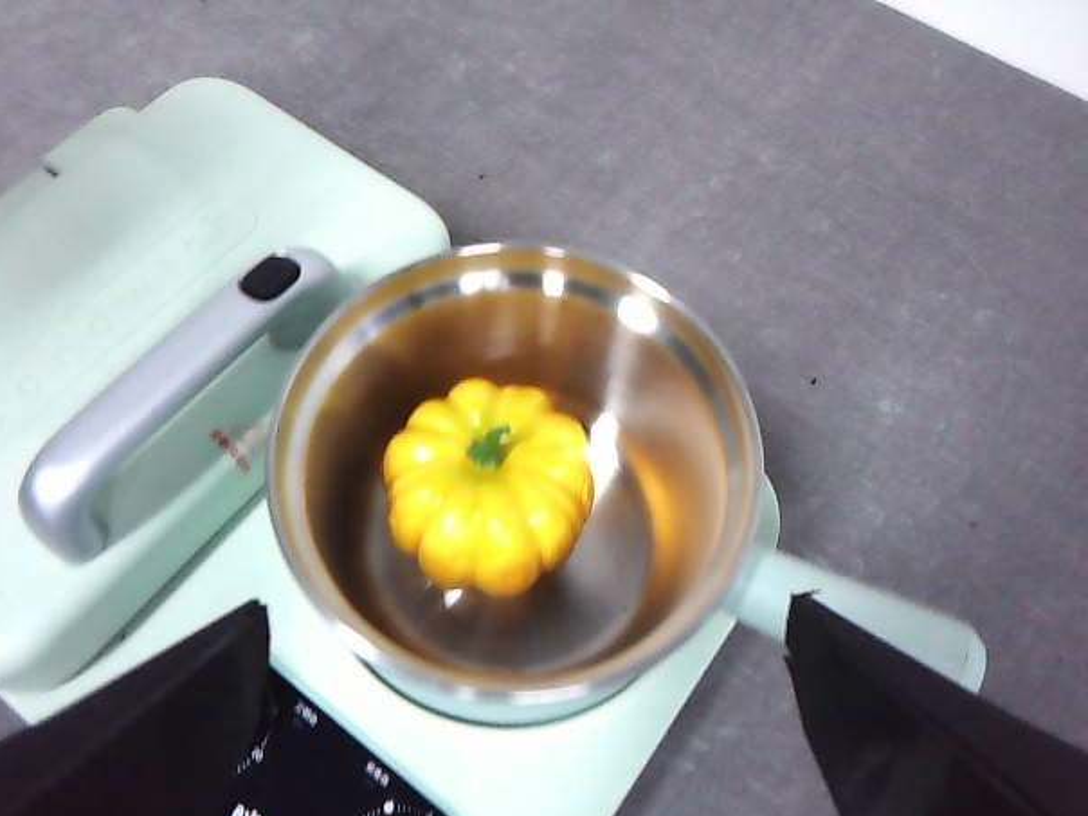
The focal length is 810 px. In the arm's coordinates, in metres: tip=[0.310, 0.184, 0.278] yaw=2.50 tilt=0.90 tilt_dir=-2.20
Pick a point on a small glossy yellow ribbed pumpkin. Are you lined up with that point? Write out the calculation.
Small glossy yellow ribbed pumpkin: at (489, 483)
Where the gripper would land if lowered straight down: (529, 789)
Error right in the image: about -0.015 m
Error up in the image: about 0.094 m
Image right, in the arm's axes = (cos(yaw), sin(yaw)) = (cos(2.50), sin(2.50)) = (-0.801, 0.598)
Image up, in the arm's axes = (-sin(yaw), cos(yaw)) = (-0.598, -0.801)
Move = error right * image right + error up * image up = -0.015 * (-0.801, 0.598) + 0.094 * (-0.598, -0.801) = (-0.044, -0.084) m
Goal = tip + move = (0.310, 0.184) + (-0.044, -0.084) = (0.266, 0.100) m
Distance to move = sqrt((-0.044)^2 + (-0.084)^2) = 0.095 m
Lined up (within 0.02 m)? 0.095 >= 0.02, so no
